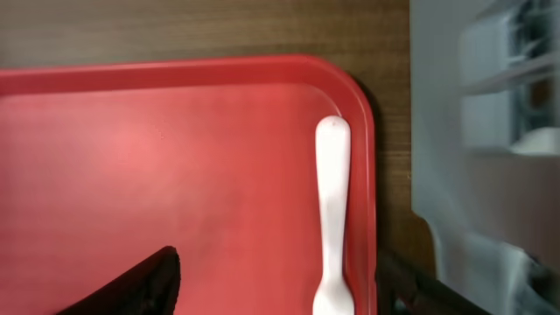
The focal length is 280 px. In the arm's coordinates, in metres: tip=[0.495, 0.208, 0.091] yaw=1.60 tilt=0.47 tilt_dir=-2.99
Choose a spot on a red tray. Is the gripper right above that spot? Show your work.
Red tray: at (158, 151)
Spot straight below the gripper: (286, 213)
Offset right in the picture ≈ -0.090 m
Offset up in the picture ≈ 0.041 m
Picture right, in the arm's axes = (cos(yaw), sin(yaw)) = (cos(1.60), sin(1.60)) = (-0.029, 1.000)
Picture up, in the arm's axes = (-sin(yaw), cos(yaw)) = (-1.000, -0.029)
Move = offset right * picture right + offset up * picture up = -0.090 * (-0.029, 1.000) + 0.041 * (-1.000, -0.029) = (-0.038, -0.091) m
Target = tip + move = (0.495, 0.208) + (-0.038, -0.091) = (0.457, 0.117) m
Length of the move = sqrt((-0.038)^2 + (-0.091)^2) = 0.099 m
Lined up (within 0.02 m)? 0.099 >= 0.02, so no
